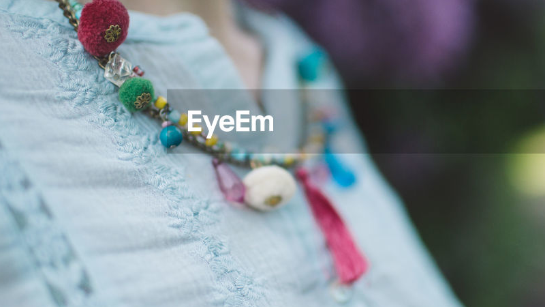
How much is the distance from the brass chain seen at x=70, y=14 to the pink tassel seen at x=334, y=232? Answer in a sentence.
In the real scene, the brass chain seen at x=70, y=14 and the pink tassel seen at x=334, y=232 are separated by 5.4 inches, point to point.
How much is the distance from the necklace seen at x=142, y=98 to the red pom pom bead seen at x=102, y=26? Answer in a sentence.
In the real scene, the necklace seen at x=142, y=98 and the red pom pom bead seen at x=102, y=26 are separated by 1.1 inches, point to point.
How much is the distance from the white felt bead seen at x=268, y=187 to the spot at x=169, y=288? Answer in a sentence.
In the real scene, the white felt bead seen at x=268, y=187 and the spot at x=169, y=288 are separated by 2.4 inches, point to point.
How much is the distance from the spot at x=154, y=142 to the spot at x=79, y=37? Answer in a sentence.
In the real scene, the spot at x=154, y=142 and the spot at x=79, y=37 are separated by 1.8 inches, point to point.
